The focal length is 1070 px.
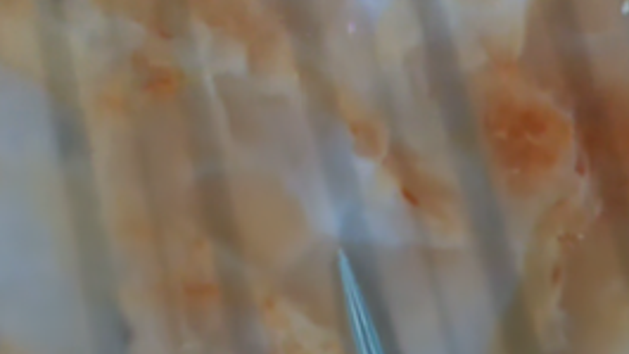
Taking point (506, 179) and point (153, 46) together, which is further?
point (153, 46)

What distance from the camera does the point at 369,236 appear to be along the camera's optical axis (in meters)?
0.329

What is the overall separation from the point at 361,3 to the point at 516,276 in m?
0.104

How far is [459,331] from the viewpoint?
0.313 metres

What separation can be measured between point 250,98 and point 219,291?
64 mm

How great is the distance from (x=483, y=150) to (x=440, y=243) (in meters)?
0.032

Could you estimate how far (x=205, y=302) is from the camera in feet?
1.086

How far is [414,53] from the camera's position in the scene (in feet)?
1.136

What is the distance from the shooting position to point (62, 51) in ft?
1.211

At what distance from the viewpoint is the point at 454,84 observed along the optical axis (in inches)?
13.40

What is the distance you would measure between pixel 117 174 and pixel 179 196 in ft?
0.071

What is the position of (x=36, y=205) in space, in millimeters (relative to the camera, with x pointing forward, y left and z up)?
(352, 87, -10)

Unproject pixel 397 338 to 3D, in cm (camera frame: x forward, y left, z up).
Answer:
(31.6, -2.4, -4.8)

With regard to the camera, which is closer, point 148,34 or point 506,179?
point 506,179

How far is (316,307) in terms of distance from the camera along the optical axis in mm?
324

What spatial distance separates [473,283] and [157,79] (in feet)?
0.405

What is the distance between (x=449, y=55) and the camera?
1.128 ft

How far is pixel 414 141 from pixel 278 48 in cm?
5.5

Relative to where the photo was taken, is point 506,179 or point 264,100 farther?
point 264,100

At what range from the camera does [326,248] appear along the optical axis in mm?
330

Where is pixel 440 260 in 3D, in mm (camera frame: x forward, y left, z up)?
(322, -38, -25)
